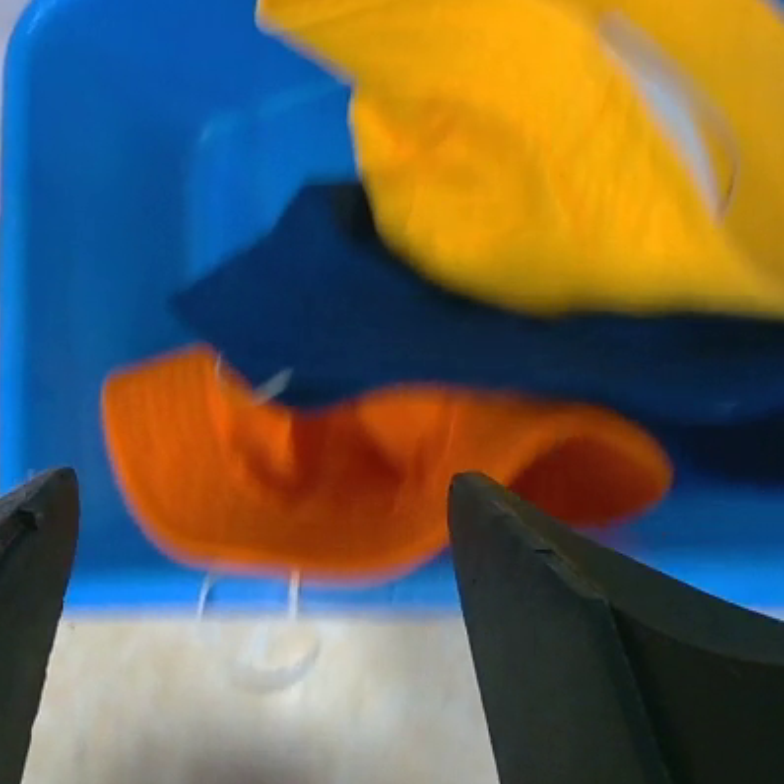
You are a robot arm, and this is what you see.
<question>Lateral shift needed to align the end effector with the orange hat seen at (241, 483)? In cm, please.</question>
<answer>left 1.5 cm</answer>
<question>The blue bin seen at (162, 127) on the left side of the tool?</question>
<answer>yes</answer>
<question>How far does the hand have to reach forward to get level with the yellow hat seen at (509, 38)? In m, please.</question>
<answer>0.197 m</answer>
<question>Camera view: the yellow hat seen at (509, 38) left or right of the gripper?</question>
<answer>right</answer>
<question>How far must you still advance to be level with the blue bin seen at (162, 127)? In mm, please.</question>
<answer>329 mm</answer>
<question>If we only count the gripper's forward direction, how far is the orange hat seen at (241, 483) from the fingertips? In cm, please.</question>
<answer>11.1 cm</answer>
